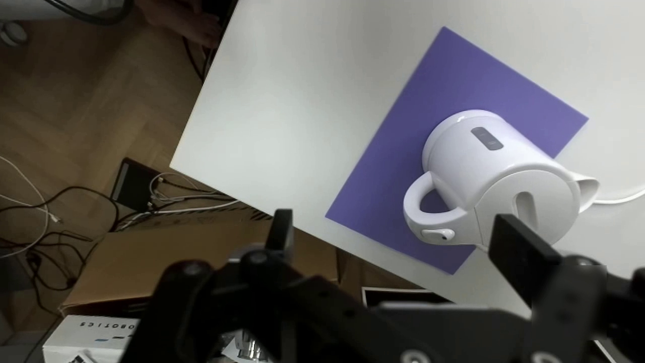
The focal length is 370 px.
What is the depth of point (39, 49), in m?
1.183
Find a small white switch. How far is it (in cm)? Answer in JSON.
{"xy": [438, 235], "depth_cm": 41.6}
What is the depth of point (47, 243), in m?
1.495
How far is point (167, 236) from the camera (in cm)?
117.5
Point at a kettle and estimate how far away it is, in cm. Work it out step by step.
Location: (466, 161)
Opposite edges: (422, 153), (557, 241)
Size in pixels = √((557 - 422)² + (241 - 153)²) = 161 px
True size ≈ 20.7 cm
Distance = focal length · true size / size in pixels = 370 · 20.7 / 161 = 47.6 cm
